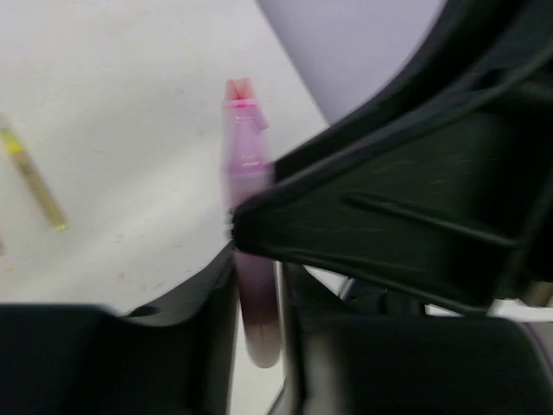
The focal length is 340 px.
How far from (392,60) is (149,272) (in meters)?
0.545

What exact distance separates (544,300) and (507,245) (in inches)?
0.98

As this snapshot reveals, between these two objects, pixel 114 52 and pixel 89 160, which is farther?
pixel 114 52

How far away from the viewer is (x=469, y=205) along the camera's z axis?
0.094m

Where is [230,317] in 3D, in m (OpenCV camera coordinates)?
(-0.017, 0.041, 0.128)

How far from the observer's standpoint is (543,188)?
8.5 cm

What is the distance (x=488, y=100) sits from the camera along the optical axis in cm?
8.1

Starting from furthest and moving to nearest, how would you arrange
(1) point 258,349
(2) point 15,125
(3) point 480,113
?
1. (2) point 15,125
2. (1) point 258,349
3. (3) point 480,113

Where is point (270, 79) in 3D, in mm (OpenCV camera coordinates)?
(-8, -233, 607)

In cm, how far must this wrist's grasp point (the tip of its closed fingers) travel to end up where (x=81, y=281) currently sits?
25.6

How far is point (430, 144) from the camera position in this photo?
0.293ft

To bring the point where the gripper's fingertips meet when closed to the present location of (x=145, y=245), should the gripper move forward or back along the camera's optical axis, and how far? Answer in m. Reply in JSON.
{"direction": "forward", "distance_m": 0.226}

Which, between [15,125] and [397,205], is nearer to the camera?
[397,205]

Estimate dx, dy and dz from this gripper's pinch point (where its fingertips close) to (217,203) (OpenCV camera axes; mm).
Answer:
(-72, -26, 308)

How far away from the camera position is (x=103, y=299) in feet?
1.089

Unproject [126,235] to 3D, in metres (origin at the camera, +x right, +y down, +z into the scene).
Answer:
(-0.161, 0.028, 0.364)

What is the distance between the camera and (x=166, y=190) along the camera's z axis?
0.410 m

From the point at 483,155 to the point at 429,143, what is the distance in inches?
0.61

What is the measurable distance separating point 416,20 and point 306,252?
2.006ft

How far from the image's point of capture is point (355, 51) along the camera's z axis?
635 millimetres

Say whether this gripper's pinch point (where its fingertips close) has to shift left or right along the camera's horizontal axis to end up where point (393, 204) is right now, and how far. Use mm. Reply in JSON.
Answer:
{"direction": "right", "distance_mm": 39}

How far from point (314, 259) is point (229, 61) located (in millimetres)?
519

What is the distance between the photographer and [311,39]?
66.2 cm

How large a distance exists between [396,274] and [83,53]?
0.428 meters

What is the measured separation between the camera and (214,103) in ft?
1.641

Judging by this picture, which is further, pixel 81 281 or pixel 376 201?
pixel 81 281

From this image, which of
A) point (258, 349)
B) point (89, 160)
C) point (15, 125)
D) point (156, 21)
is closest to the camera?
point (258, 349)
